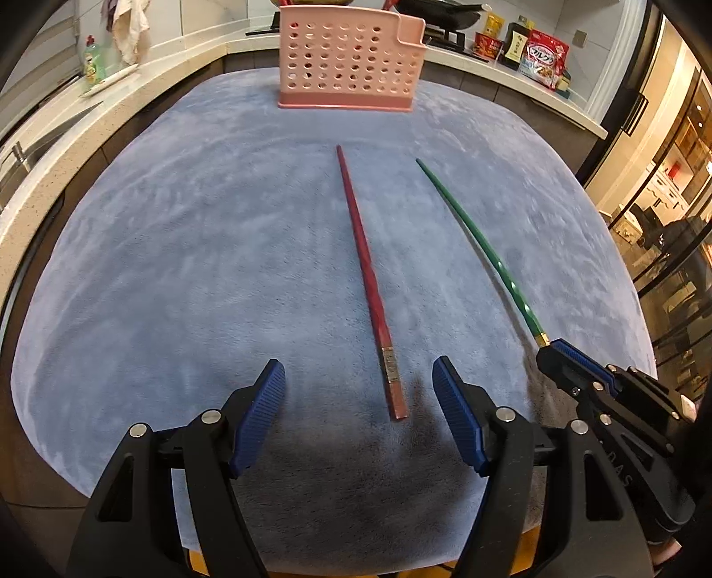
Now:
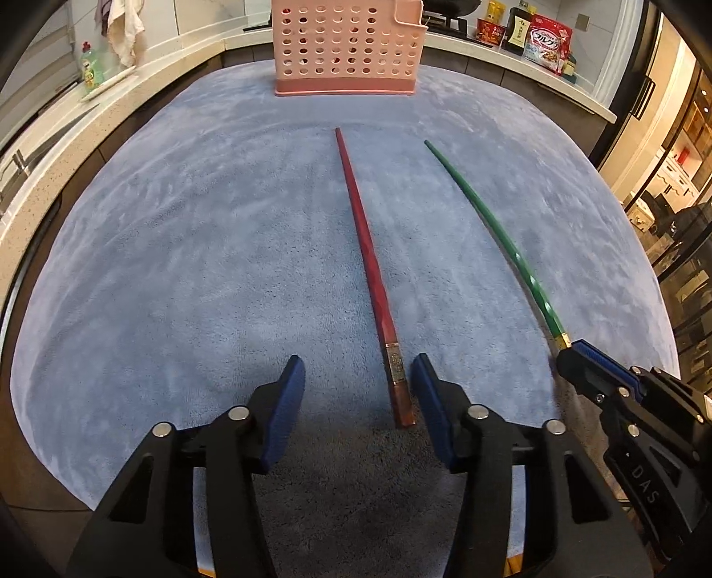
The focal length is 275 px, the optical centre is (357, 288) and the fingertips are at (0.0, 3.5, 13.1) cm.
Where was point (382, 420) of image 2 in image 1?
[379, 413]
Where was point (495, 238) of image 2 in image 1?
[481, 256]
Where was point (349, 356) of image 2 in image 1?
[349, 358]
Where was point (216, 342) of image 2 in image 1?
[230, 344]
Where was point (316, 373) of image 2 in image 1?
[321, 372]
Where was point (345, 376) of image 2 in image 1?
[346, 376]
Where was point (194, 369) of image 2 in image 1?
[209, 368]
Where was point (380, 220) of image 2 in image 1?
[378, 237]
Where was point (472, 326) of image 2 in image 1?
[457, 334]
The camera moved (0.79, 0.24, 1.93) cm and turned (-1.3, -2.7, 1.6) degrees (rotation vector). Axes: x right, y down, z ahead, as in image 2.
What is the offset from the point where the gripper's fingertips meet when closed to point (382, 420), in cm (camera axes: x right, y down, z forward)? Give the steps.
Match in image 1: (379, 413)
Lens distortion: small
Corrected for the turn = (379, 413) rotated by (1.3, 2.7, -1.6) degrees = (395, 405)
Parallax in y = 405 - 420 = -15 px
Pixels from centre = 405 - 288 = 117 px
Depth = (focal length × move down - pixels from centre × move ahead) / parallax = (275 × 0.24 - 117 × 1.93) / (-15) = (66 - 225.81) / (-15) = -159.81 / (-15) = 10.7 cm
Right of the camera ≈ 1.1 cm
Down from the camera ≈ 5.6 cm
From the fingertips = (right, down, depth) - fingertips = (1.1, 5.6, 10.7) - (0.0, 3.5, 13.1) = (1.1, 2.1, -2.4) cm
Between the fingers? maybe
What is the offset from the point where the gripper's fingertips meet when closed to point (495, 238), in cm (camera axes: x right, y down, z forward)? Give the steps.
Match in image 1: (481, 256)
Lens distortion: too large to triangulate
Depth ≈ 17.2 cm
Right of the camera ≈ 9.7 cm
Down from the camera ≈ -3.5 cm
From the fingertips = (right, down, depth) - fingertips = (9.7, -3.5, 17.2) - (0.0, 3.5, 13.1) = (9.7, -7.0, 4.1) cm
Between the fingers? no
